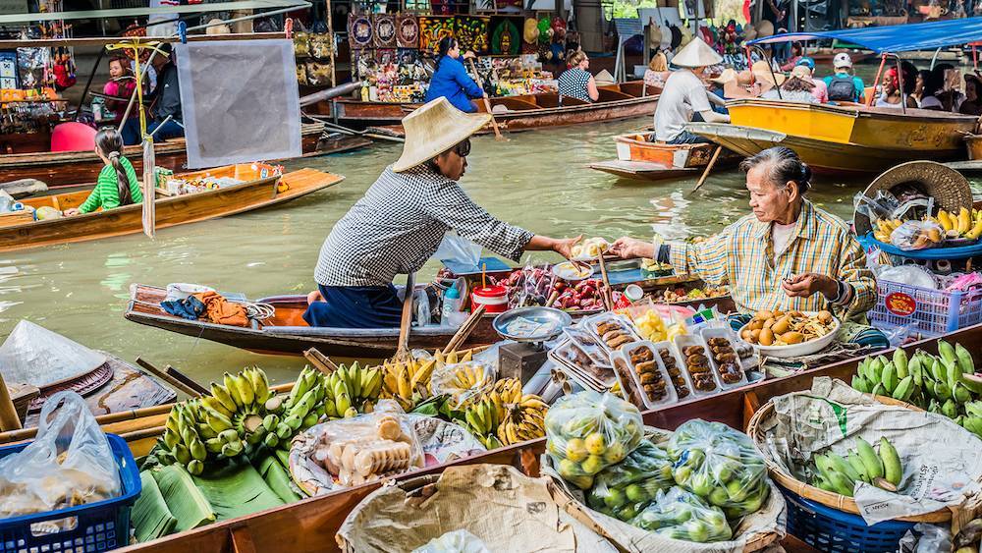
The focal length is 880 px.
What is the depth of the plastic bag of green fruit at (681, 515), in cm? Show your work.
Edge pixels: (645, 507), (732, 536)
Physical span ~ 20.6 cm
Span in pixels = sqrt((732 - 645)**2 + (536 - 507)**2) = 92 px
Distance = focal length * physical span / span in pixels = 880 * 20.6 / 92 = 197.0 cm
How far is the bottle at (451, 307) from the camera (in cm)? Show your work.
Edge pixels: (454, 282), (451, 325)
Physical span ~ 25.9 cm
Span in pixels = sqrt((454 - 451)**2 + (325 - 282)**2) = 43 px
Distance = focal length * physical span / span in pixels = 880 * 25.9 / 43 = 530.0 cm
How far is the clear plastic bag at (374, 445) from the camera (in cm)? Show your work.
Edge pixels: (312, 458), (409, 430)
Physical span ~ 29.0 cm
Span in pixels = sqrt((409 - 312)**2 + (458 - 430)**2) = 101 px
Distance = focal length * physical span / span in pixels = 880 * 29.0 / 101 = 252.7 cm
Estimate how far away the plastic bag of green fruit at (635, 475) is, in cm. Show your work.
Edge pixels: (591, 508), (666, 451)
Physical span ~ 22.3 cm
Span in pixels = sqrt((666 - 591)**2 + (508 - 451)**2) = 94 px
Distance = focal length * physical span / span in pixels = 880 * 22.3 / 94 = 208.8 cm
